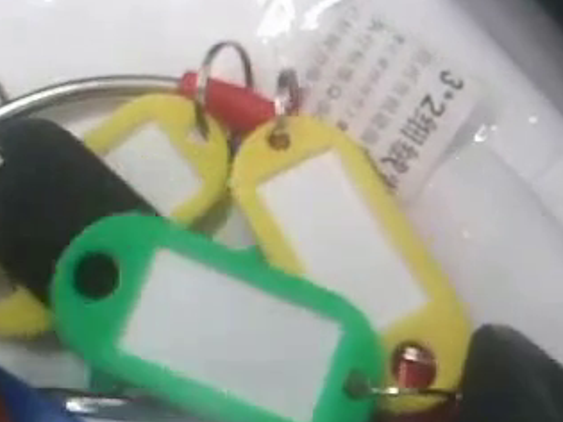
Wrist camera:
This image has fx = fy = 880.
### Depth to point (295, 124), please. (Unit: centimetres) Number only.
13.7

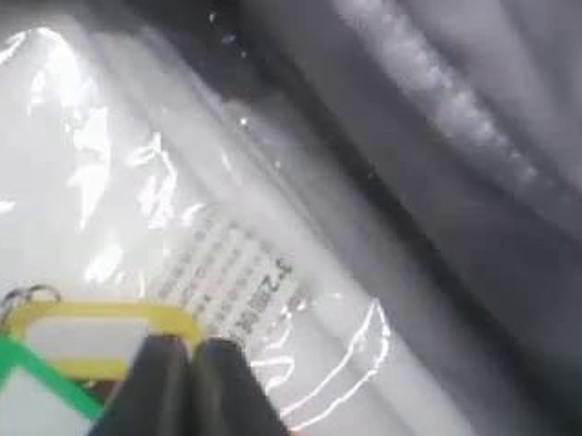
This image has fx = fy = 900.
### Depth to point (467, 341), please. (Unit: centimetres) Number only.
24.1

